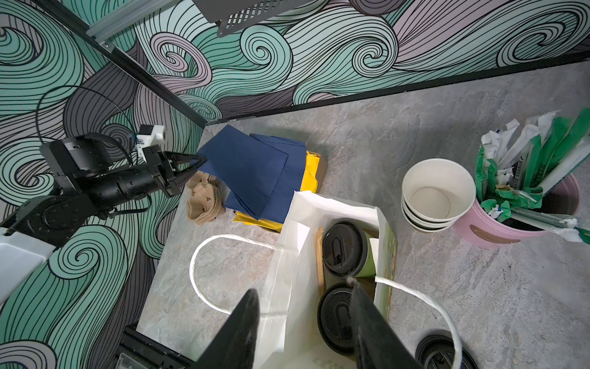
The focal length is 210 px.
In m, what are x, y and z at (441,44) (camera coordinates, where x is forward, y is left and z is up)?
(0.485, -0.322, 0.301)

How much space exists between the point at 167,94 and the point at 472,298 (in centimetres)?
103.6

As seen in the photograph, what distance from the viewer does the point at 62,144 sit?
1.079 ft

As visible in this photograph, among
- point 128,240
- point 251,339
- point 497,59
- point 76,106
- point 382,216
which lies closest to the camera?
point 251,339

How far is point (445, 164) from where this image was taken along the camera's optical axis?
30.3 centimetres

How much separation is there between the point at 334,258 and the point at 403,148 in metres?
0.325

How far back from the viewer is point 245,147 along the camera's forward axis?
582 millimetres

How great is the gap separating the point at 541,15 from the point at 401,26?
255 mm

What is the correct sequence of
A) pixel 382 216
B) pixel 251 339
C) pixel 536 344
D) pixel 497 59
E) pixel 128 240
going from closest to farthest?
pixel 251 339, pixel 382 216, pixel 536 344, pixel 497 59, pixel 128 240

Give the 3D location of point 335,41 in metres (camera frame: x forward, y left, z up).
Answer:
(0.522, -0.079, 0.330)

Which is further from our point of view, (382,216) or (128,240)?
(128,240)

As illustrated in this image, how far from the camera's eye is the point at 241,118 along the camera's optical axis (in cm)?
82.9

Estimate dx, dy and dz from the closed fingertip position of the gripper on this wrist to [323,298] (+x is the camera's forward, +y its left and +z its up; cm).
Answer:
(24.1, -3.3, -12.6)

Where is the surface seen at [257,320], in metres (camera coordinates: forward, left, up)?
(0.087, 0.019, -0.055)

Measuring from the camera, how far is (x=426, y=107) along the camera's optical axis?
0.522 m

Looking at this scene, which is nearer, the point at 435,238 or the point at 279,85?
the point at 435,238

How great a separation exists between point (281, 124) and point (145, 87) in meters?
0.496

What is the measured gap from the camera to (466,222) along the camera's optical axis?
33.8cm

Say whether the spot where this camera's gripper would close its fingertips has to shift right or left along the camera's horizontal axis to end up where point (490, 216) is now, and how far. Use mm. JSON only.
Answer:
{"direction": "right", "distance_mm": 243}

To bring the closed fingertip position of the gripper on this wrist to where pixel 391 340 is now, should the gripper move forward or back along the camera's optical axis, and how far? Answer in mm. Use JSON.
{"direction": "back", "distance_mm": 35}

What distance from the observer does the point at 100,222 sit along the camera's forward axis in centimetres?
61.6

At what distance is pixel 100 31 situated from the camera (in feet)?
1.851

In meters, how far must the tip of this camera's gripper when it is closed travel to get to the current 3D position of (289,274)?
0.199

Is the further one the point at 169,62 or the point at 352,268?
the point at 169,62

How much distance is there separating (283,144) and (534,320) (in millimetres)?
572

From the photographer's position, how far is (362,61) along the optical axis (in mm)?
557

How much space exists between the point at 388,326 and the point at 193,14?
693 mm
